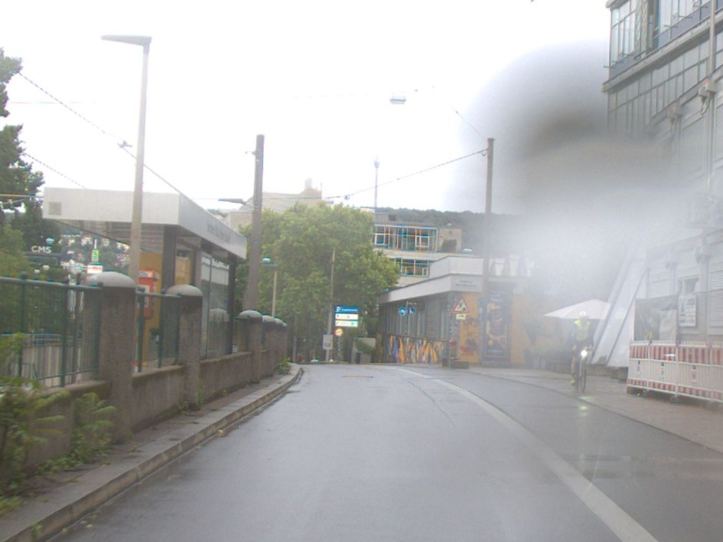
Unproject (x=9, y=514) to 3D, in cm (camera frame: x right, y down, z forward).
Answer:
(-225, 149, 817)

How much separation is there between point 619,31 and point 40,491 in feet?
152

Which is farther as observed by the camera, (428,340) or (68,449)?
(428,340)

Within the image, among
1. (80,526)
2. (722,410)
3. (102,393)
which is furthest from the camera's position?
(722,410)

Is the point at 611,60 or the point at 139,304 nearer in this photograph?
the point at 139,304

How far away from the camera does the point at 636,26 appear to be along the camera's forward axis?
49011 millimetres

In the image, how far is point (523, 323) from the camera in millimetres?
66300

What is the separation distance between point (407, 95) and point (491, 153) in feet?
68.4

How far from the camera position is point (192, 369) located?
16.9 metres

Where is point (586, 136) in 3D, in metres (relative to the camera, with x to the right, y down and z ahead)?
(11.53, -6.60, 62.84)

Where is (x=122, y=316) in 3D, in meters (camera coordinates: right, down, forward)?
(-2.36, 0.44, 12.52)

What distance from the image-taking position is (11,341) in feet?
27.7

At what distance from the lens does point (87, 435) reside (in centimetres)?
1103

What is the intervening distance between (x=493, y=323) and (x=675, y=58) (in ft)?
64.9

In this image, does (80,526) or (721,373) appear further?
(721,373)

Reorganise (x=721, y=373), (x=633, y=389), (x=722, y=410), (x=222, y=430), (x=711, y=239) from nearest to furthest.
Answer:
(x=222, y=430), (x=722, y=410), (x=721, y=373), (x=711, y=239), (x=633, y=389)

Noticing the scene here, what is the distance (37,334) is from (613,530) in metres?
4.79

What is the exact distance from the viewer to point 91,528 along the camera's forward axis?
8651mm

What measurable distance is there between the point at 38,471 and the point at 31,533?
7.75 feet

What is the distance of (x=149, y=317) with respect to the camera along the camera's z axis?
576 inches

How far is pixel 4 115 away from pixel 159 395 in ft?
158

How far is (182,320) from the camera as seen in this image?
55.0 ft

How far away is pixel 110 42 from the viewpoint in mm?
15129
